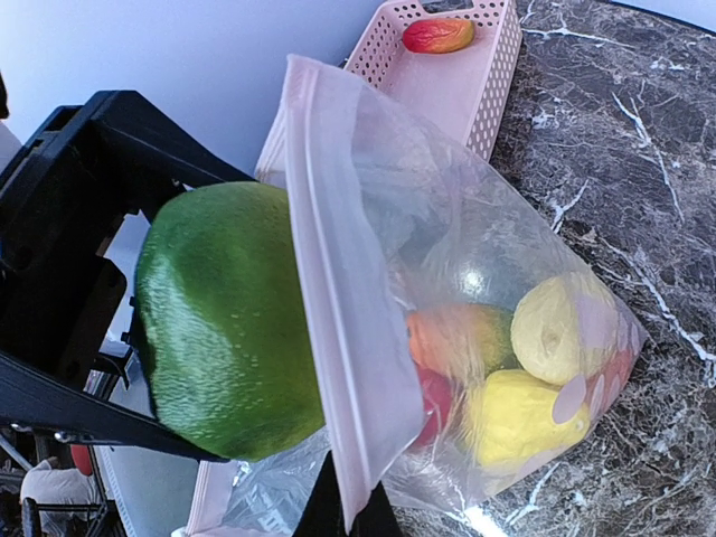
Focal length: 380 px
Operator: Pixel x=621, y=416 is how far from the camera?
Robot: 24.5 centimetres.
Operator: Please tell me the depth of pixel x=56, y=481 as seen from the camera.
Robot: 172.2 centimetres.
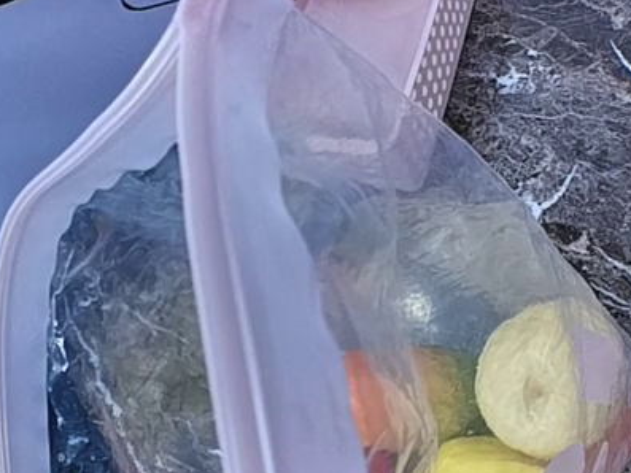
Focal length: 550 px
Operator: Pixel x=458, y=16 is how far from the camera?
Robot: 42.3 centimetres.
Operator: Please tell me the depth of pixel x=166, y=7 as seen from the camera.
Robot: 64.5 centimetres.
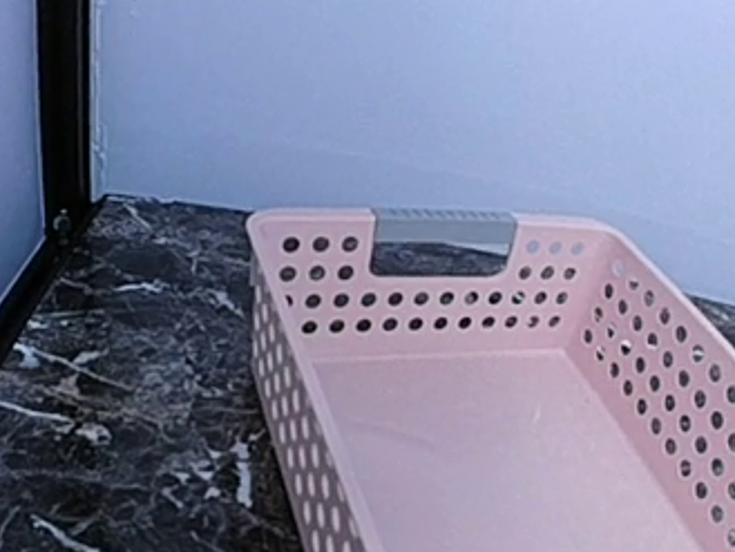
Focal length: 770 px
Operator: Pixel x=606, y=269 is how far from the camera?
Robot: 41.5 centimetres.
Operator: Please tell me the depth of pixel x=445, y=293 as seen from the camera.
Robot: 40.4 centimetres.
